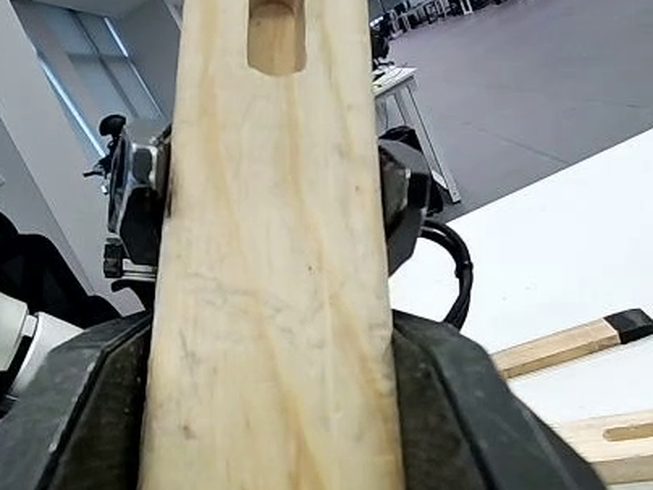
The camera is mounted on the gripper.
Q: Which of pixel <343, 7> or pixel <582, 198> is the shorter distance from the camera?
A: Going with pixel <343, 7>.
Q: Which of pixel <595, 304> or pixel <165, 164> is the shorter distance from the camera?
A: Going with pixel <165, 164>.
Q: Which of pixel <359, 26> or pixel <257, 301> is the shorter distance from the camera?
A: Going with pixel <257, 301>.
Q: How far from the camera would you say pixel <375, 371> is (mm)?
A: Maybe 77 mm.
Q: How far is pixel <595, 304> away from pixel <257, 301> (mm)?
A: Roughly 429 mm.
